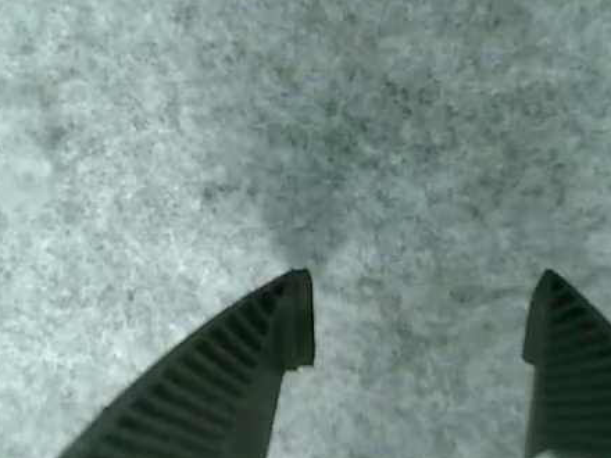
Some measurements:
The camera sees the surface at 370,164 at a depth of 12 cm.
Relative to the camera, the surface at 292,258 sits at a depth of 13 cm.
Measured from the camera, the surface at 372,135 is 12 cm away.
The surface at 247,368 sits 10 cm from the camera.
